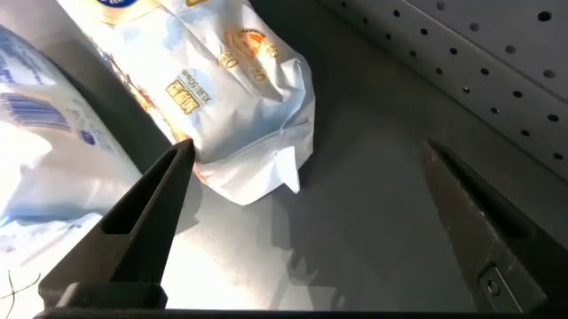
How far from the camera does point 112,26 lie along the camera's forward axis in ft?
0.553

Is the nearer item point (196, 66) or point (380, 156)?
point (196, 66)

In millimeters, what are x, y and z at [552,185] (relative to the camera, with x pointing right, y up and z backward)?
(188, -19, -202)

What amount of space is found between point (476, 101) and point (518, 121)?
2.9 centimetres

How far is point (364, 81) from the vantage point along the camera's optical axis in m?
0.236

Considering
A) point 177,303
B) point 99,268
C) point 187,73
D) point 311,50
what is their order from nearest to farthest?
point 99,268, point 187,73, point 177,303, point 311,50

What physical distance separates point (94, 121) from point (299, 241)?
0.509 feet

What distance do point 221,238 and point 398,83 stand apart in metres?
0.179

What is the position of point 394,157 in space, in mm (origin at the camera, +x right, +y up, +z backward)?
(84, 1, -215)

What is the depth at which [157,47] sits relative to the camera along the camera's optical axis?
0.160 meters

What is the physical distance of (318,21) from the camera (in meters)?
0.260

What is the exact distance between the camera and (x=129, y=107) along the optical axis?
9.87 inches

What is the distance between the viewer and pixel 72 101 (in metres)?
0.190

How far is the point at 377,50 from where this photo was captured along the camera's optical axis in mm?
244

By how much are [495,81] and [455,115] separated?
0.123 ft

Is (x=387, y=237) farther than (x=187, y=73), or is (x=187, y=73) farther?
(x=387, y=237)

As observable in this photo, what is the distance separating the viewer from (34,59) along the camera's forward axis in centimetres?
20.0

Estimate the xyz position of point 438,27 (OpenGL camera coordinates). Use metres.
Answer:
(0.105, 0.086, -0.193)

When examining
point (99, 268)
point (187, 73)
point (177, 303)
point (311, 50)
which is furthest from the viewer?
point (311, 50)

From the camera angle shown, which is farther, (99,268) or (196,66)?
(196,66)

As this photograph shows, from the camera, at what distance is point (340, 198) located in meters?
0.209

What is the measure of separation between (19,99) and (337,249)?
20.9 cm

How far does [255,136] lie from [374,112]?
0.110m
